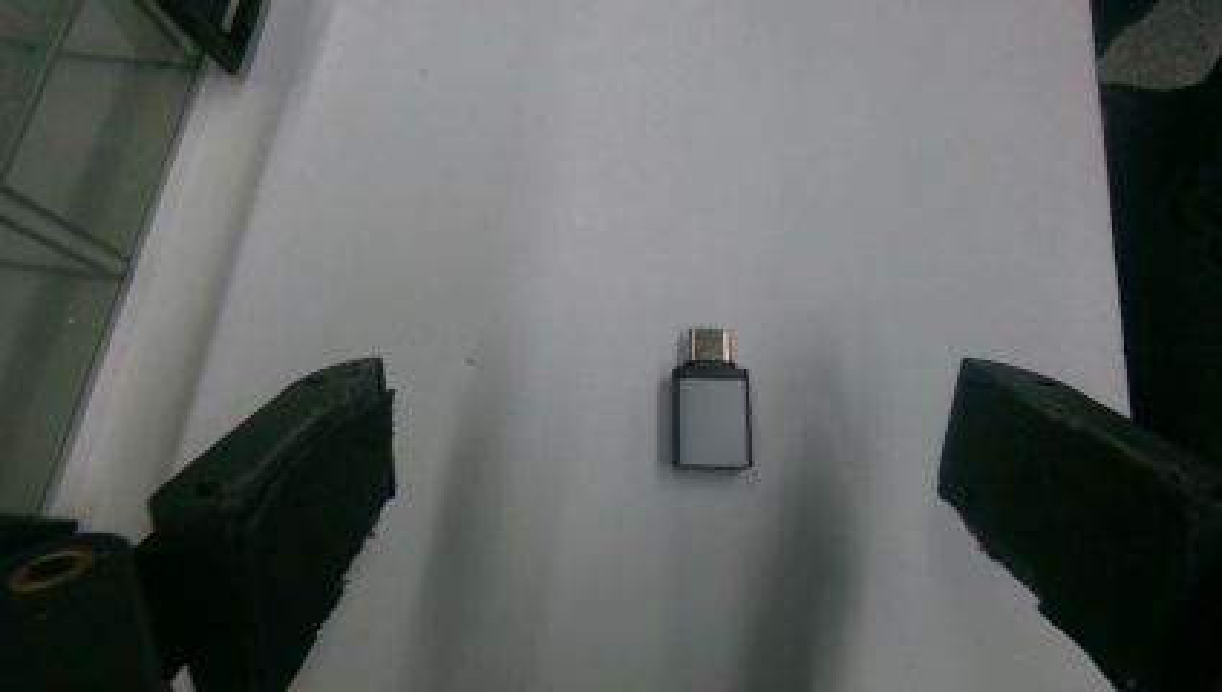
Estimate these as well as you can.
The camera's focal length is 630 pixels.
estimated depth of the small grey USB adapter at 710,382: 4.6 inches.
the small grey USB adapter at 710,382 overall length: 1.1 inches.
